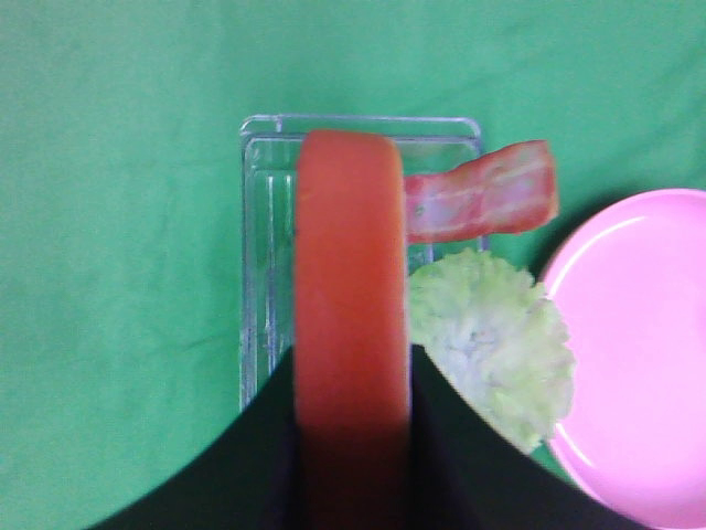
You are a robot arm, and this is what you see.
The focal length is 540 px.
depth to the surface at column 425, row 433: 9.0 cm.
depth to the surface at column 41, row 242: 29.9 cm.
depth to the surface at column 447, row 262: 31.0 cm.
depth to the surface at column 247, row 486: 6.8 cm.
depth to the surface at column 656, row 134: 38.5 cm.
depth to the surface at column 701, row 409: 36.2 cm.
